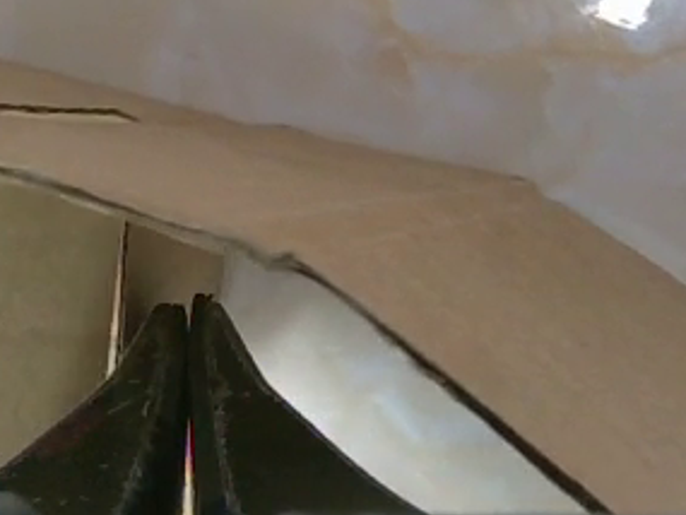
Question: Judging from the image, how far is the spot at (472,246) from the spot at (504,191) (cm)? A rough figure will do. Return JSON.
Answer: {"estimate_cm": 3}

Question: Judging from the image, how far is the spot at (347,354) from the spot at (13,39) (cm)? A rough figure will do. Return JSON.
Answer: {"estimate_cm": 9}

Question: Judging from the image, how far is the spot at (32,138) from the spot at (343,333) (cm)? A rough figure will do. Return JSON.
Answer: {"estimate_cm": 8}

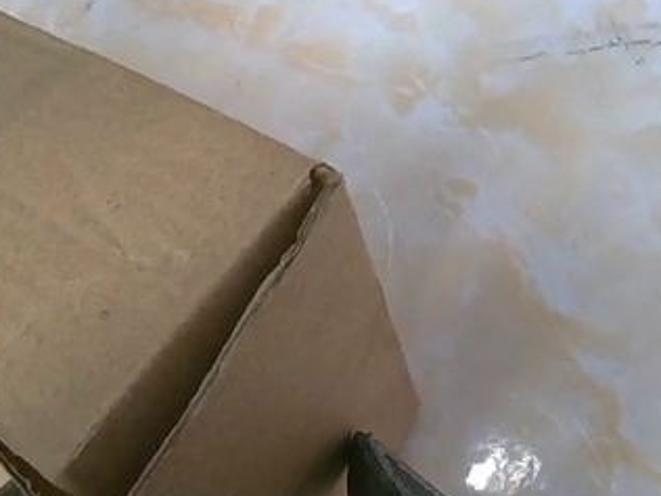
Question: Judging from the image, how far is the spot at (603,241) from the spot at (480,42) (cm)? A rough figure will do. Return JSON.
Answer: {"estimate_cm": 6}

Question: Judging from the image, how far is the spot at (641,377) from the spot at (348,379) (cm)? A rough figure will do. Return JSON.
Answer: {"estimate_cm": 7}

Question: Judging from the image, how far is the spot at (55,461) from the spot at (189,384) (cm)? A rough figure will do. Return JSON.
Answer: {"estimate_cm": 2}

